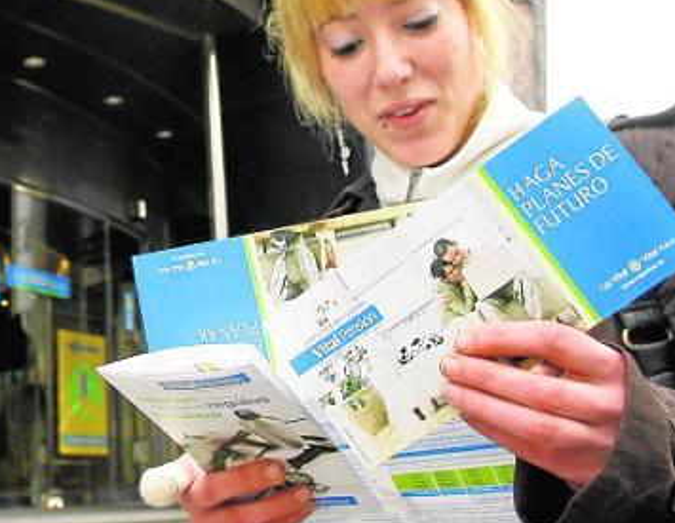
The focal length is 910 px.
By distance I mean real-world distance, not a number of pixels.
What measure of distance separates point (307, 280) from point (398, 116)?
328mm

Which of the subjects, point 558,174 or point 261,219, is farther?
point 261,219

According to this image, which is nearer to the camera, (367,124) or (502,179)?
(502,179)

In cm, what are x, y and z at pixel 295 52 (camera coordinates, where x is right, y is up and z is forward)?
(-6, 29, 126)

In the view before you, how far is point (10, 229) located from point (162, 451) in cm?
233

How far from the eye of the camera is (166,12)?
20.9 ft

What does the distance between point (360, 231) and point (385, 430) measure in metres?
0.18

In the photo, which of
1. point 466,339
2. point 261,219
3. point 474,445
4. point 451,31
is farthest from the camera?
point 261,219

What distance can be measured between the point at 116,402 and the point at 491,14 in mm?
7687

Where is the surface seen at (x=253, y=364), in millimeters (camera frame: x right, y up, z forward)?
(-71, -87, 774)

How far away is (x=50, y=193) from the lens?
776 cm

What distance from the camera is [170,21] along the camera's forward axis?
257 inches

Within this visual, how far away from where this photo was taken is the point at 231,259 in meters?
0.90

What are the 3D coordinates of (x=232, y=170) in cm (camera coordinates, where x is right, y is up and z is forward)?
(-78, 68, 681)

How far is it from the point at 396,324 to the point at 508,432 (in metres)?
0.14

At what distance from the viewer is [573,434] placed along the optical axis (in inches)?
26.1

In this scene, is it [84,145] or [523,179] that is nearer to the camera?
[523,179]

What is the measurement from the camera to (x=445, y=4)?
1.09 m

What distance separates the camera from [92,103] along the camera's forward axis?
785 centimetres

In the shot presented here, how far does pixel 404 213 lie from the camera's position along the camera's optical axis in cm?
83

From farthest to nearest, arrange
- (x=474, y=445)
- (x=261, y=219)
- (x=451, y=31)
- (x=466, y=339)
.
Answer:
(x=261, y=219)
(x=451, y=31)
(x=474, y=445)
(x=466, y=339)

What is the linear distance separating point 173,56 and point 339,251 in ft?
21.4

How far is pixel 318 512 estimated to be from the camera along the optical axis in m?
0.98
